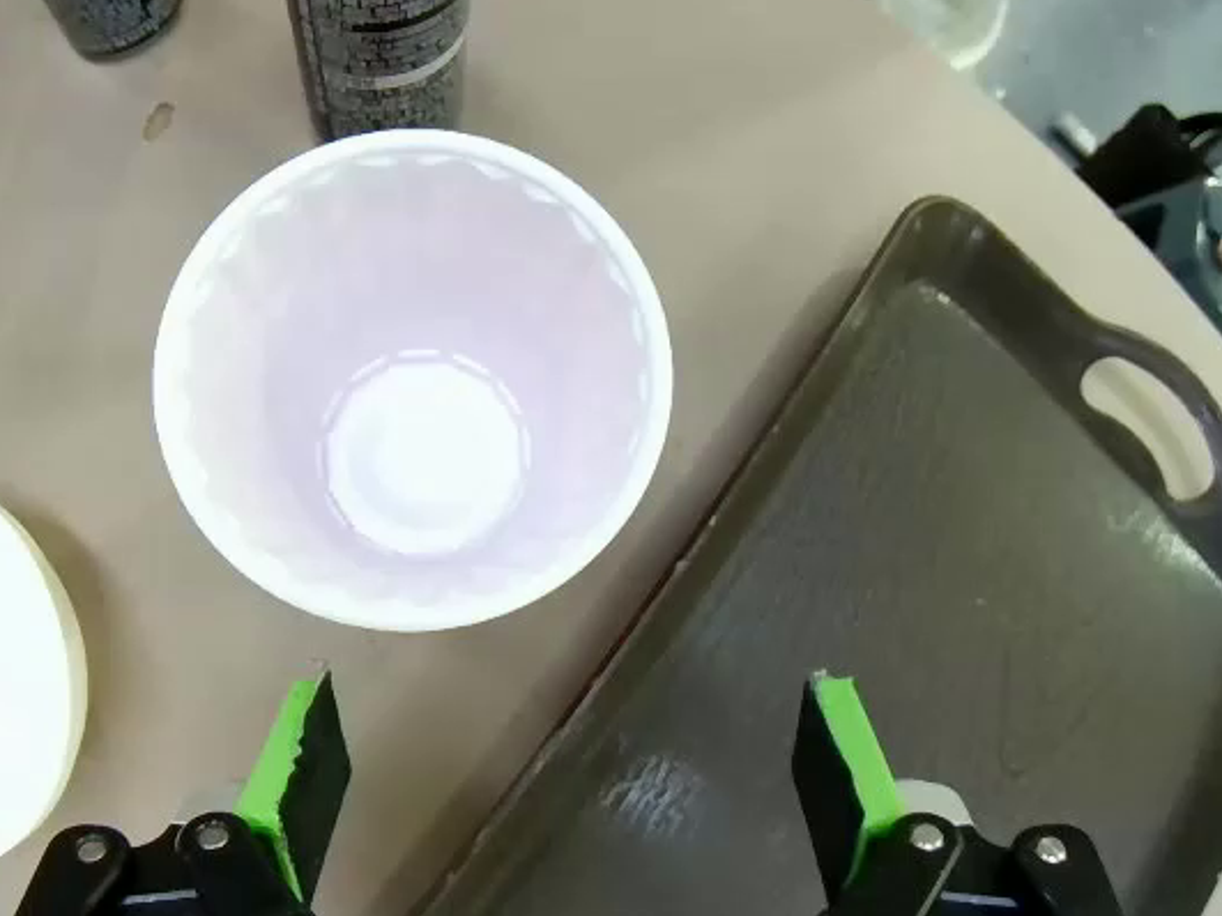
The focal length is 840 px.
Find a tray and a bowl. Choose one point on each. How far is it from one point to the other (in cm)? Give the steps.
Tray: at (942, 532), depth ≈ 26.9 cm
Bowl: at (415, 371), depth ≈ 24.7 cm
Difference in the image plane ≈ 18.4 cm
Depth difference = 26.9 - 24.7 = 2.2 cm
Straight-line distance = √(difference in the image plane² + depth difference²) = √(18.4² + 2.2²) = 18.5 cm
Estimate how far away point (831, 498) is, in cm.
26.6
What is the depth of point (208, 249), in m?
0.150
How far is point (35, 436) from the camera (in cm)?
23.7
